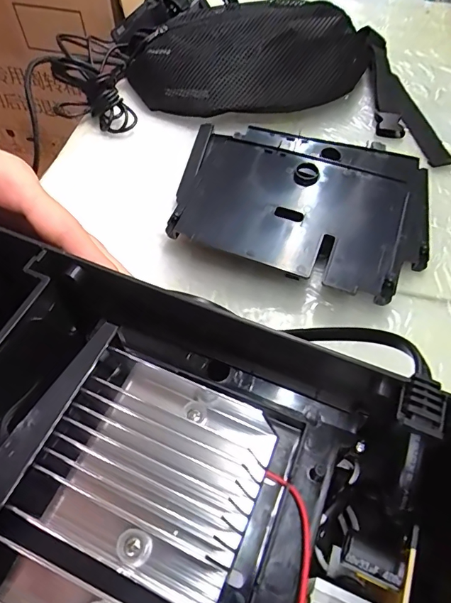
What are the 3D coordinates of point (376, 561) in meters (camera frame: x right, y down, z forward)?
(0.054, 0.092, 0.152)

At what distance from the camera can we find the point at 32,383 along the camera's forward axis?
0.744ft

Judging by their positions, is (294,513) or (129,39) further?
(129,39)

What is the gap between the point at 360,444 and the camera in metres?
0.191

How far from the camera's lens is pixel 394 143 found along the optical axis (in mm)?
443

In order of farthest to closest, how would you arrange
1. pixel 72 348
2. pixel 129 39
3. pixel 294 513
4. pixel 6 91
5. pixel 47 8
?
1. pixel 6 91
2. pixel 47 8
3. pixel 129 39
4. pixel 72 348
5. pixel 294 513

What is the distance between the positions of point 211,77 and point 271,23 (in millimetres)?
95

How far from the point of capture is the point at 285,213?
335 mm

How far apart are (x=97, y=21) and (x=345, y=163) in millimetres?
435

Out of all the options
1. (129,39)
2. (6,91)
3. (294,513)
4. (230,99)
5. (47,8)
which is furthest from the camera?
(6,91)

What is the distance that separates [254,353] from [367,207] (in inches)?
8.66

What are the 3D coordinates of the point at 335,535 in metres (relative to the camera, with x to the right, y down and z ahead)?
(0.052, 0.110, 0.200)

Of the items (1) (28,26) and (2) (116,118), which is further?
(1) (28,26)

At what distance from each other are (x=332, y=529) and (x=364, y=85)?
0.472m

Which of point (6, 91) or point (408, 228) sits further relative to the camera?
point (6, 91)

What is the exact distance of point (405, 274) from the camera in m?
0.334

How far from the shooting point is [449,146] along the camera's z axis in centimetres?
43.4

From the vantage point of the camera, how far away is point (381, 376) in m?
0.156

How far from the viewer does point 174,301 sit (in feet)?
0.565

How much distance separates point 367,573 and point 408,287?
23.2cm

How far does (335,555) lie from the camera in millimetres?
197

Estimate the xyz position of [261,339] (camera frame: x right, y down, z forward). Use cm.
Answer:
(1.4, 1.5, 16.8)

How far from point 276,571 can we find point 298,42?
0.495 metres
